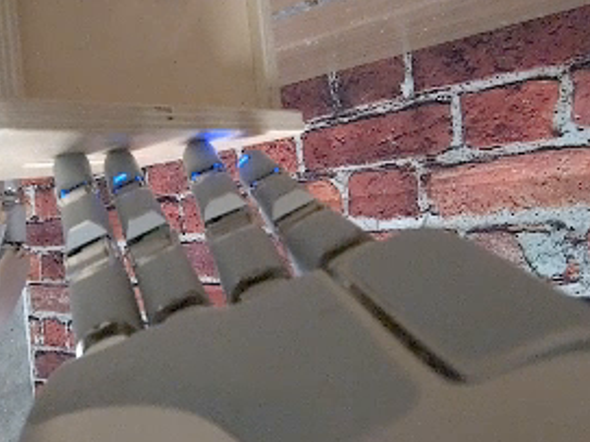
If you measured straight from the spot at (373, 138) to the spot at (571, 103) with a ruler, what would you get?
I get 190 millimeters.
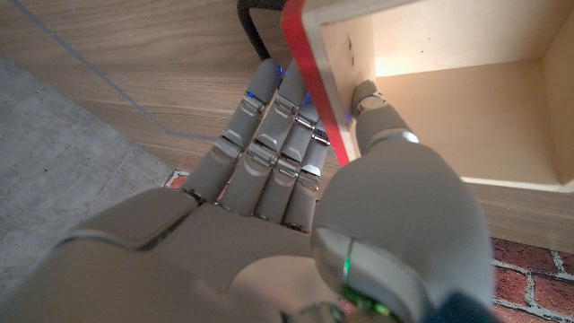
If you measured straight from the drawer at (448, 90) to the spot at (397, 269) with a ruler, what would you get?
I get 163 millimeters.
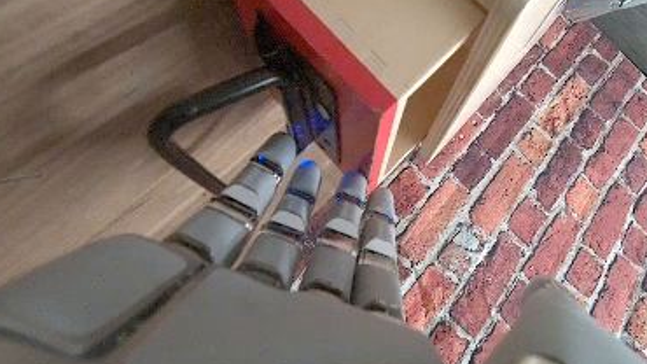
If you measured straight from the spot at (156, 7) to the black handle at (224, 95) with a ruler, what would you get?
I get 48 millimeters.
